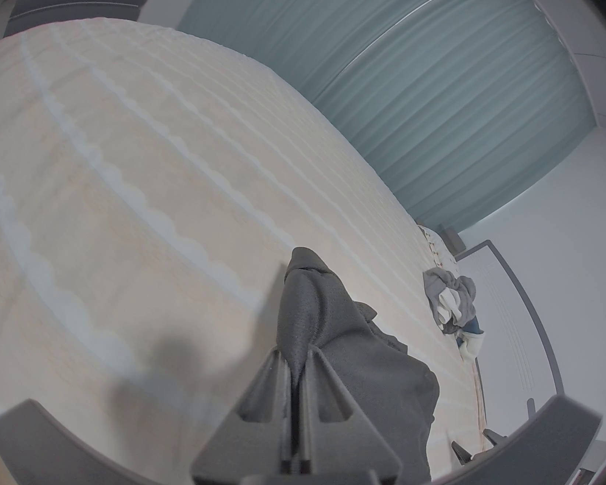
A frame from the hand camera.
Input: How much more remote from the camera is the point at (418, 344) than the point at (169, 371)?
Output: My estimate is 226mm.
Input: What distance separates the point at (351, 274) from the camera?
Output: Roughly 243mm.
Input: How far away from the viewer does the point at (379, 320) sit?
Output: I'd estimate 236mm.
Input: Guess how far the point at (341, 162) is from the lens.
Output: Roughly 564mm.
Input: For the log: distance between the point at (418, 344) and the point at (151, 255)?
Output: About 410mm apart.
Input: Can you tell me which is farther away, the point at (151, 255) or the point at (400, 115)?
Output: I think the point at (400, 115).
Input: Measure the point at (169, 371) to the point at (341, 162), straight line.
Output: Best guess: 614mm.
